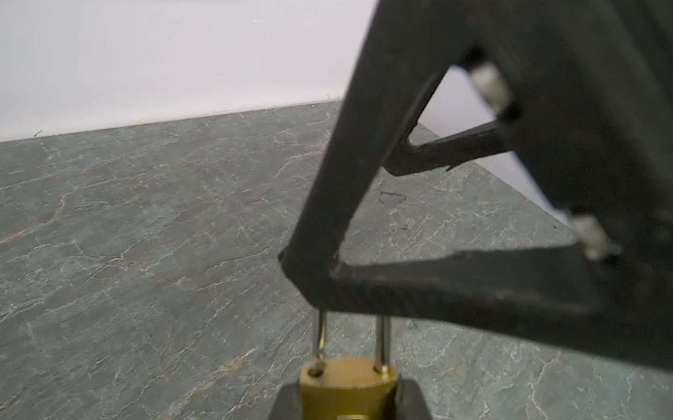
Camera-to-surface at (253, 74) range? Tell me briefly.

Depth: 660 mm.

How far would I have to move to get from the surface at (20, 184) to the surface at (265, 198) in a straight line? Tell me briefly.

Around 278 mm, point to point.

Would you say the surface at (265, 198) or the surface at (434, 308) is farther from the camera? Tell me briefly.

The more distant is the surface at (265, 198).

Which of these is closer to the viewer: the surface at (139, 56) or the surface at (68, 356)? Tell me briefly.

It looks like the surface at (68, 356) is nearer.

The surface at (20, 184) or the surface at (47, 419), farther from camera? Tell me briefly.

The surface at (20, 184) is deeper.

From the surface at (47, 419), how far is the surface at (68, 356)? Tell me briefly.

About 45 mm, straight-line.

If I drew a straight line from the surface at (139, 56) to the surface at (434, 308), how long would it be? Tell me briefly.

About 610 mm, straight-line.

